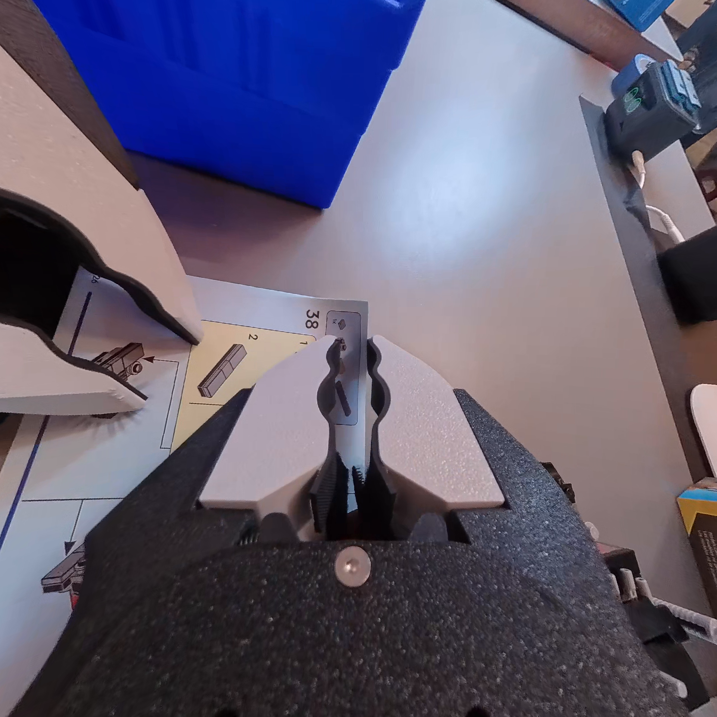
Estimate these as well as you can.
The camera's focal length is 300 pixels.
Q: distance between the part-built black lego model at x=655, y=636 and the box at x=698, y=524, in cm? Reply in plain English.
The direct distance between the part-built black lego model at x=655, y=636 and the box at x=698, y=524 works out to 14.3 cm.
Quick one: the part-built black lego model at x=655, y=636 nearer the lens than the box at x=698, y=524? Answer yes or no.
Yes
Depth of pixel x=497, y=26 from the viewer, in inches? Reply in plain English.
From the viewpoint of this photo, pixel x=497, y=26 is 12.7 in away.
